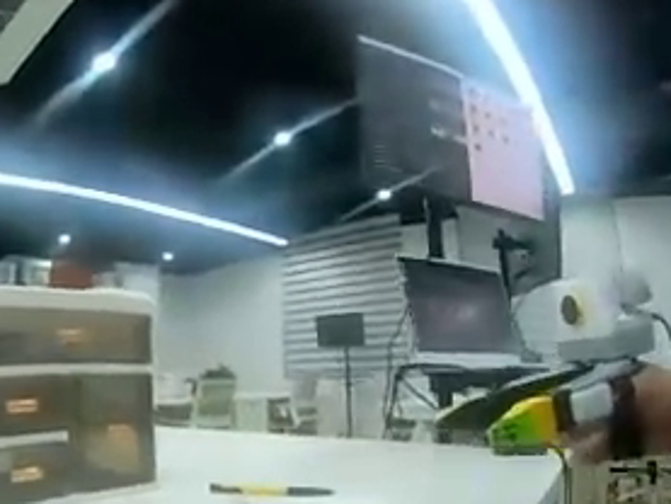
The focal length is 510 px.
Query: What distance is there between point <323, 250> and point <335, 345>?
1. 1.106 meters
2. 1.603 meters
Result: 1.
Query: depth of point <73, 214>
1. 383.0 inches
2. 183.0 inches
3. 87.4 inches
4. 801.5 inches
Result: 2.
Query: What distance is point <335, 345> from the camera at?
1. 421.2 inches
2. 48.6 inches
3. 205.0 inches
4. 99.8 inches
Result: 3.
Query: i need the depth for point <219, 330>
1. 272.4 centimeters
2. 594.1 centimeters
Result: 2.
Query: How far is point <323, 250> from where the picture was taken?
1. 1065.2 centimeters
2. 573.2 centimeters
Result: 2.
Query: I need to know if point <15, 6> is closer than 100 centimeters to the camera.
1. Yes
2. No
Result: 2.
